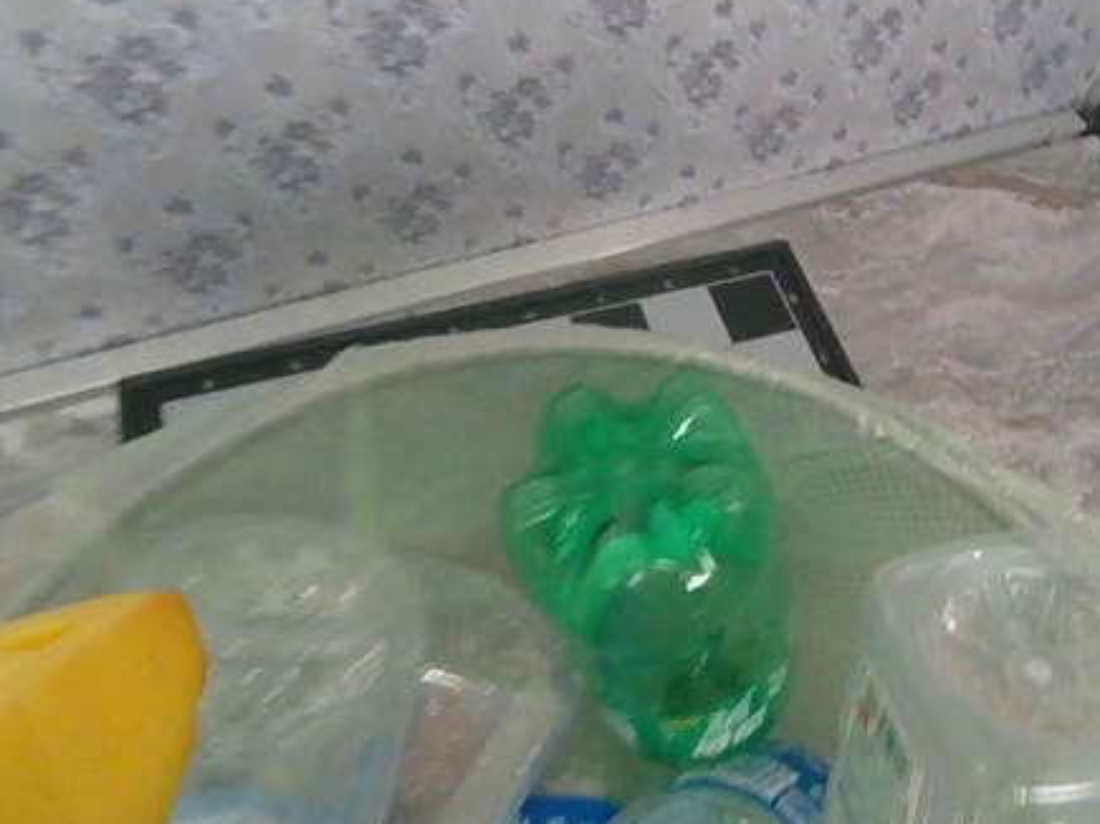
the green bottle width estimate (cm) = 5.1
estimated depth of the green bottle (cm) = 20.5
